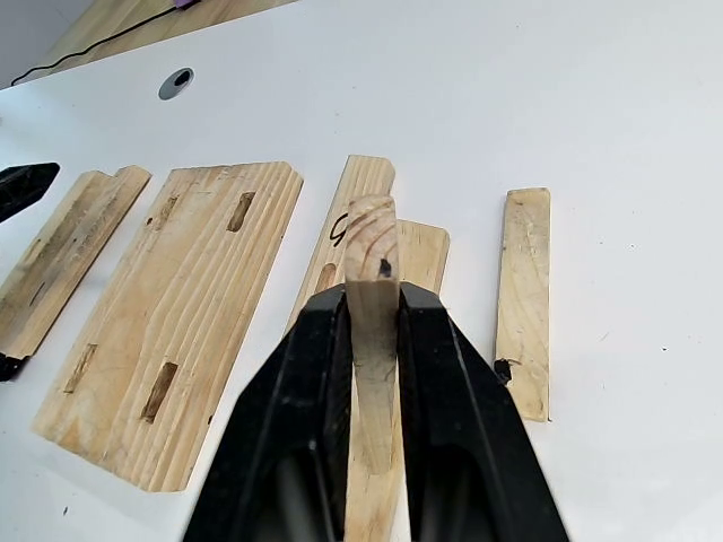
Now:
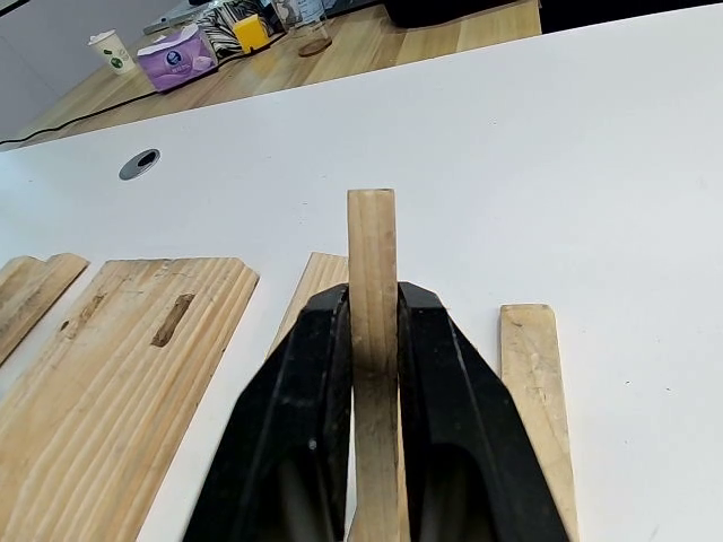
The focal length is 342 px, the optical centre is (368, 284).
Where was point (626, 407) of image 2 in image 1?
[595, 258]
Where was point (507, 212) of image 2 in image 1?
[522, 114]
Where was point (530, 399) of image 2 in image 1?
[522, 255]
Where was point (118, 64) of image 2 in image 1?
out of view
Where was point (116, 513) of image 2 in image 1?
[221, 340]
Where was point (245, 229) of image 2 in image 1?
[286, 140]
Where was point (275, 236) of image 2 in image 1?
[313, 145]
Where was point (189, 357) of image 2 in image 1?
[258, 238]
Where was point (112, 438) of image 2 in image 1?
[210, 293]
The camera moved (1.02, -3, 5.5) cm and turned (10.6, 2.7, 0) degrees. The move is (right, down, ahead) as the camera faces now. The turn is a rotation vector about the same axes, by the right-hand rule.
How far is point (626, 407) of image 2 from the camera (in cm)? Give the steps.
Same point in image 1: (595, 258)
Lens distortion: small
Without the rotation = (595, 258) rotated by (-10.6, -2.7, 0) degrees = (573, 321)
Shift in y = 321 − 407 = -86 px
Pixels from centre = 321 − 284 = 37 px
Depth = (focal length × move down − pixels from centre × move ahead) ÷ shift = (342 × (-3) − 37 × 5.5) ÷ (-86) = (-1026 − 203.5) ÷ (-86) = -1229.5 ÷ (-86) = 14.3 cm
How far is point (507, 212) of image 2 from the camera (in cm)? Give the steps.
Same point in image 1: (522, 114)
Lens distortion: small
Without the rotation = (522, 114) rotated by (-10.6, -2.7, 0) degrees = (493, 189)
Shift in y = 189 − 212 = -23 px
Pixels from centre = 189 − 284 = -95 px
Depth = (focal length × move down − pixels from centre × move ahead) ÷ shift = (342 × (-3) − (-95) × 5.5) ÷ (-23) = (-1026 − (-522.5)) ÷ (-23) = -503.5 ÷ (-23) = 21.9 cm
